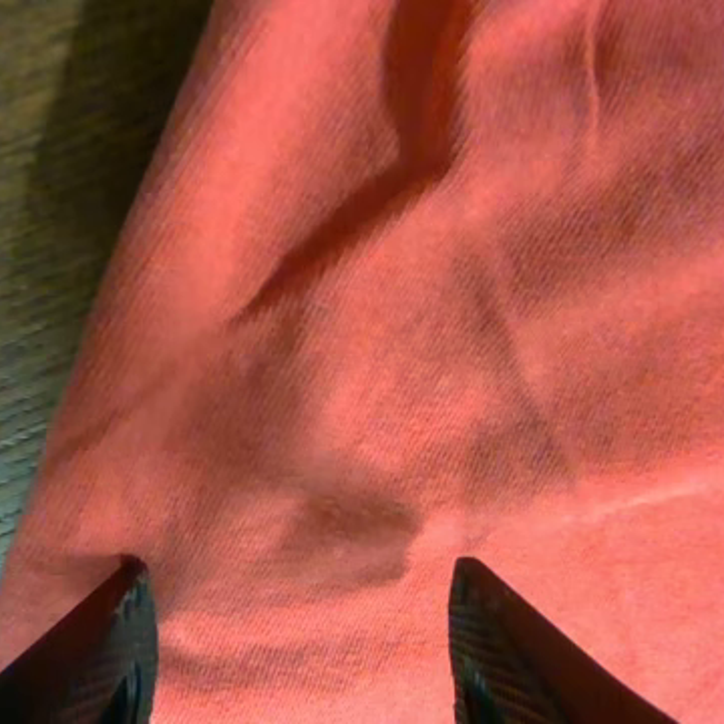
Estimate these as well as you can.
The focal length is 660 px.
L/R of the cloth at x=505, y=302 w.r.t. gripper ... right
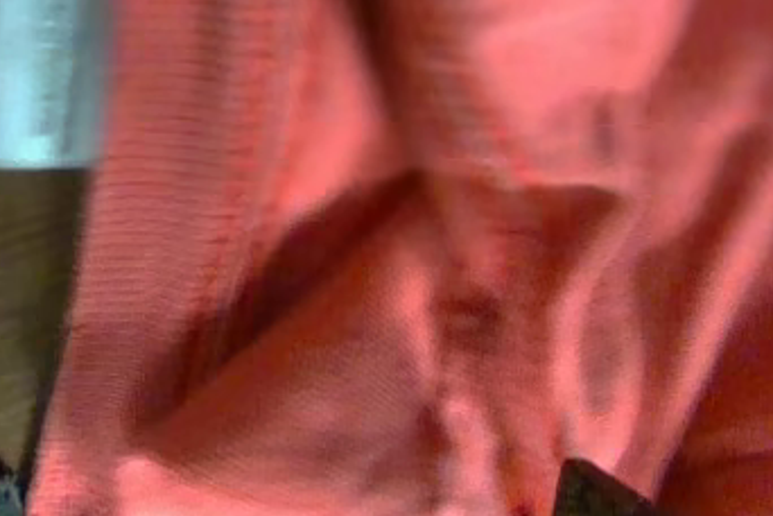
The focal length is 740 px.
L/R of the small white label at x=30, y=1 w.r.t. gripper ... left
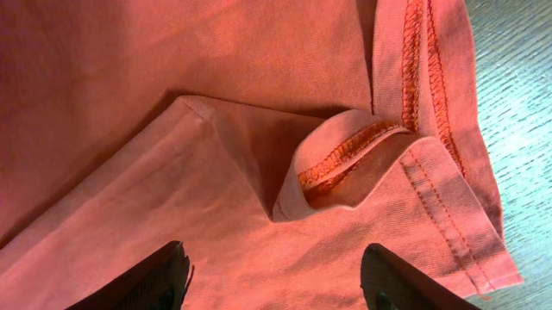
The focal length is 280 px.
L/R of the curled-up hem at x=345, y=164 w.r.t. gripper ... right
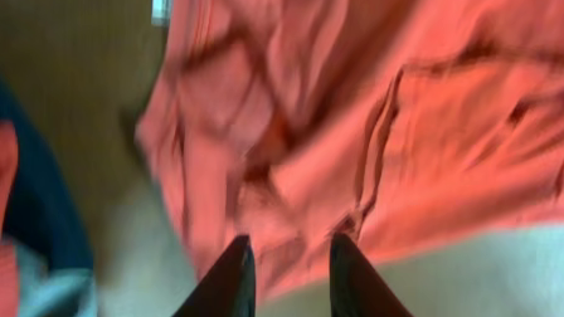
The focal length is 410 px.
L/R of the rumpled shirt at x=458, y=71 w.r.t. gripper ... right
